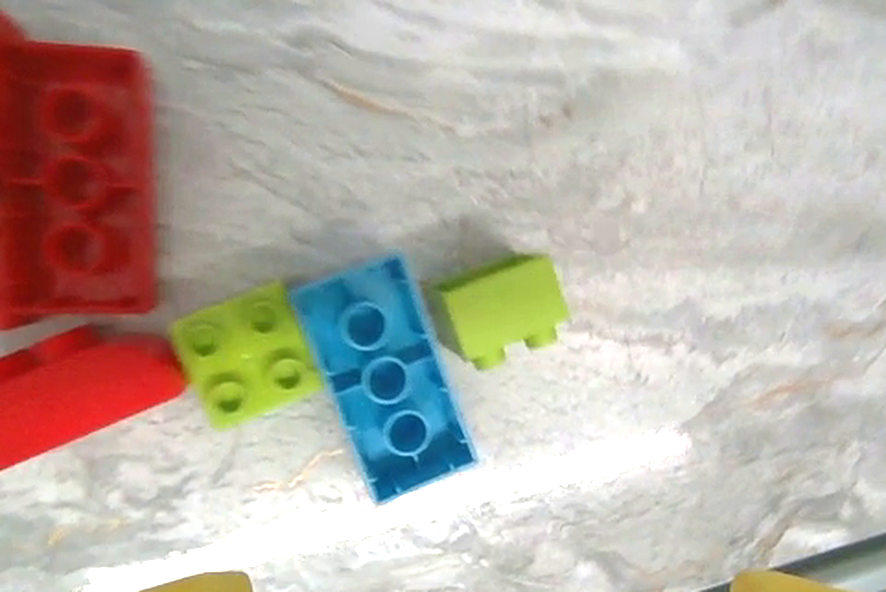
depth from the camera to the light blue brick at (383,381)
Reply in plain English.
The estimated depth of the light blue brick at (383,381) from the camera is 19.9cm.
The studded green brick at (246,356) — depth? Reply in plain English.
The studded green brick at (246,356) sits 19.0cm from the camera.
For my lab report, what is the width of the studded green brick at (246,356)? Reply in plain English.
For the studded green brick at (246,356), the width is 3.1cm.
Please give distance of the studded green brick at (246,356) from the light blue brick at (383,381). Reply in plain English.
A string stretched from the studded green brick at (246,356) to the light blue brick at (383,381) would measure 3.7cm.
